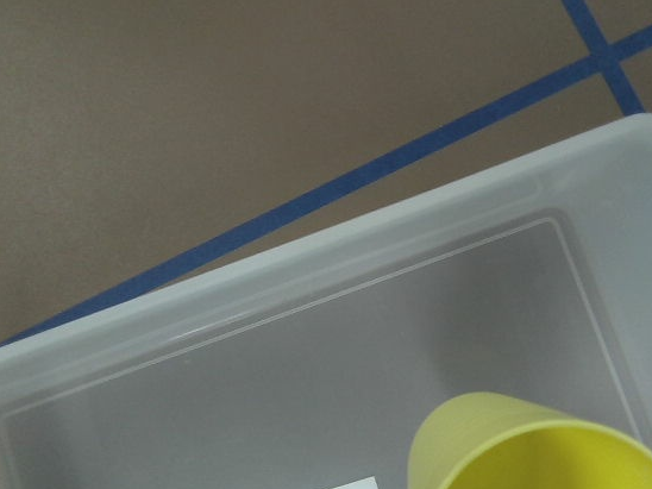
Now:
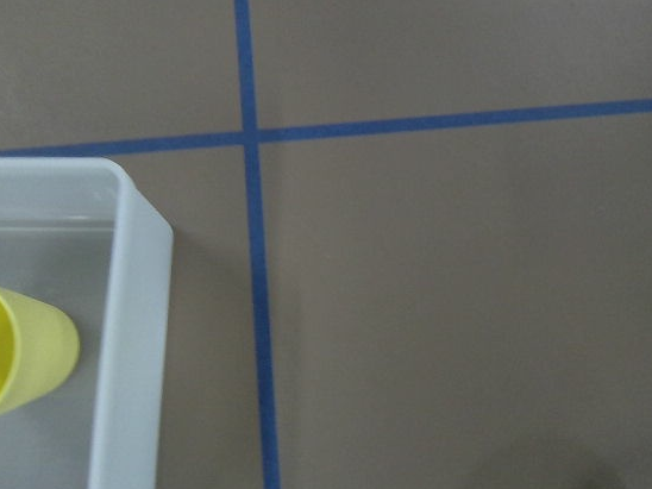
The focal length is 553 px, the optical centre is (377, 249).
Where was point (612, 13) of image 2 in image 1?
out of view
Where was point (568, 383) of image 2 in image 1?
out of view
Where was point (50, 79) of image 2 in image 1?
[331, 81]
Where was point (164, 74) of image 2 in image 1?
[467, 20]
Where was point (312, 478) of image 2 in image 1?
out of view
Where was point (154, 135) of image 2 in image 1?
[490, 101]
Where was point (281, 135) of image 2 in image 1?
[649, 40]
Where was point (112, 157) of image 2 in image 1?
[452, 149]
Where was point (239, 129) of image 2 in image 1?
[593, 52]
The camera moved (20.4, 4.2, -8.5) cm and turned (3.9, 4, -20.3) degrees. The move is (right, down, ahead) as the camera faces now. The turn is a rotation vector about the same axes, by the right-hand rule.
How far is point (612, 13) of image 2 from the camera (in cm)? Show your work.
Match in image 1: out of view, so can't triangulate
Estimated depth: about 40.1 cm
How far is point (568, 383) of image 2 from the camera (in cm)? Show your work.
Match in image 1: out of view, so can't triangulate
Estimated depth: about 35.6 cm
